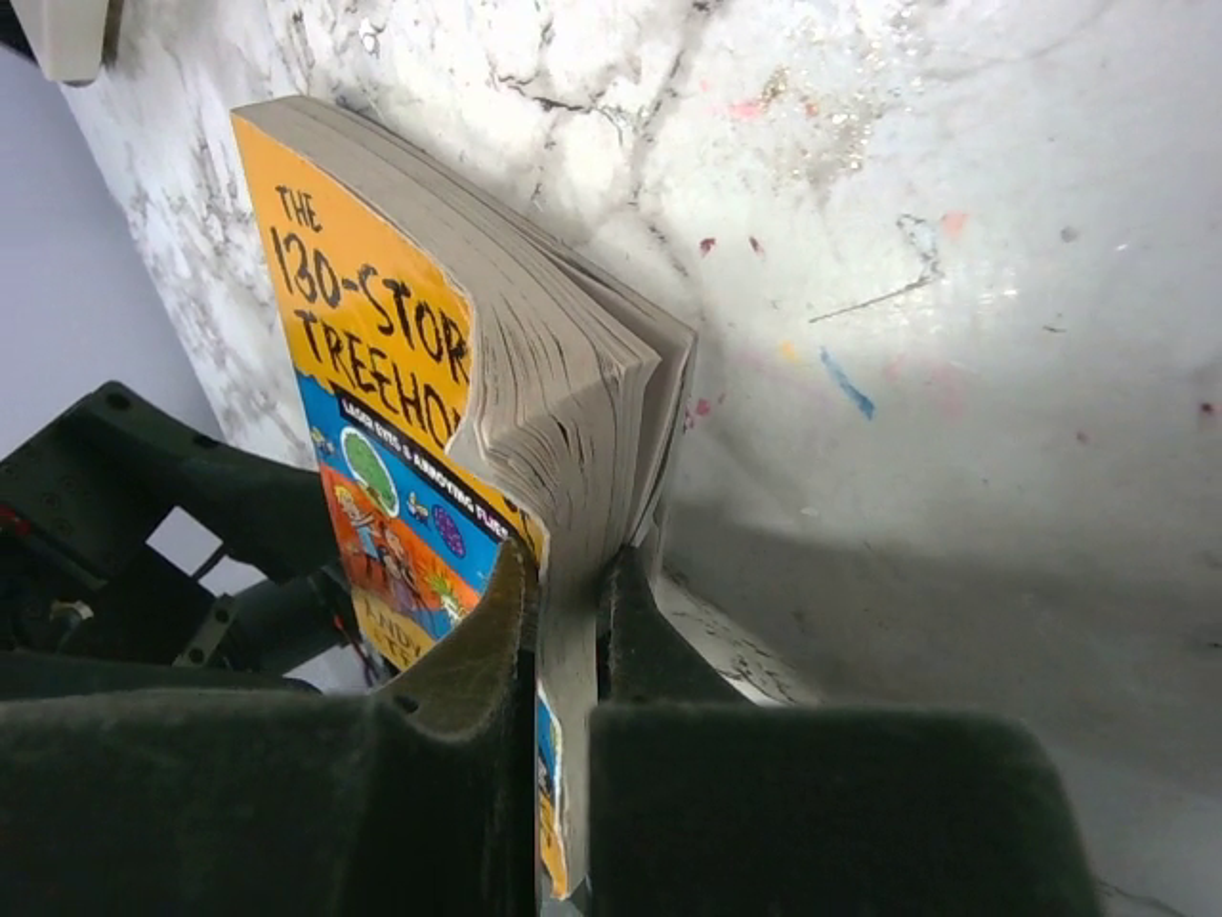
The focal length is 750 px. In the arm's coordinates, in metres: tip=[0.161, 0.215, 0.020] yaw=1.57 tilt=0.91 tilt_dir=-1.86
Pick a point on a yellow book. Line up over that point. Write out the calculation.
Yellow book: pixel (489, 386)
Spot straight below the gripper: (635, 534)
Error right in the picture ≈ -0.002 m
Error up in the picture ≈ 0.046 m
Picture right, in the arm's axes = (cos(yaw), sin(yaw)) = (cos(1.57), sin(1.57)) = (0.001, 1.000)
Picture up, in the arm's axes = (-sin(yaw), cos(yaw)) = (-1.000, 0.001)
Move = error right × picture right + error up × picture up = -0.002 × (0.001, 1.000) + 0.046 × (-1.000, 0.001) = (-0.046, -0.002) m
Goal = tip + move = (0.161, 0.215) + (-0.046, -0.002) = (0.115, 0.213) m
Length of the move = √((-0.046)² + (-0.002)²) = 0.046 m
Lined up before the move (within 0.02 m)? 0.046 ≥ 0.02, so no
